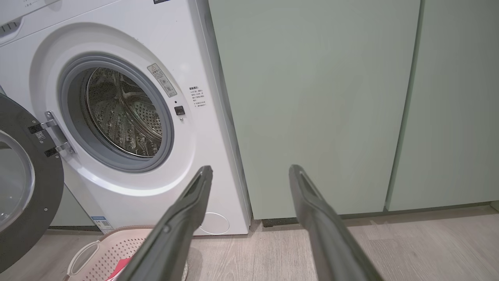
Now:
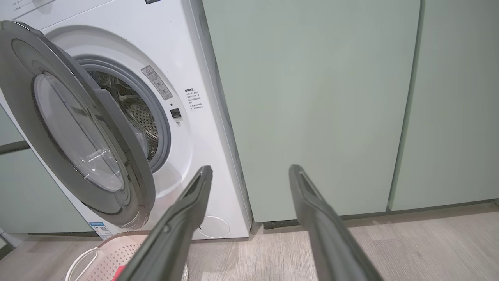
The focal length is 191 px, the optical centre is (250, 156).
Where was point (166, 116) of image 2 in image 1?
[170, 113]
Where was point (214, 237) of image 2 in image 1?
[214, 234]
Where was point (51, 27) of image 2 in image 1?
[61, 23]
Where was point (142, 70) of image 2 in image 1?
[148, 68]
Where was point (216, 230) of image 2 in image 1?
[216, 226]
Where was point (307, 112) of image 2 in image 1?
[308, 111]
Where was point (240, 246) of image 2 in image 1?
[239, 243]
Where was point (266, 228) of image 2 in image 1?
[265, 225]
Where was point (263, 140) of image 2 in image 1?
[264, 138]
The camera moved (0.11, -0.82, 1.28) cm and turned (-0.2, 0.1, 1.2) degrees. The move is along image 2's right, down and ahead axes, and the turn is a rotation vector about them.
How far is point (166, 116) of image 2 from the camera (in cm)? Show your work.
In image 1: (170, 113)
Lens distortion: small
With the camera's turn undone = (170, 113) rotated by (0.2, -0.1, -1.2) degrees = (169, 114)
Disparity in x = 169 − 166 = 3 px, too small to triangulate
Estimated depth ≈ 50.1 cm
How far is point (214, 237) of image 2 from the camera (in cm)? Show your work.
In image 1: (214, 234)
Lens distortion: small
With the camera's turn undone = (214, 234) rotated by (0.2, -0.1, -1.2) degrees = (215, 234)
Disparity in y = 234 − 237 = -3 px, too small to triangulate
Estimated depth ≈ 69.8 cm
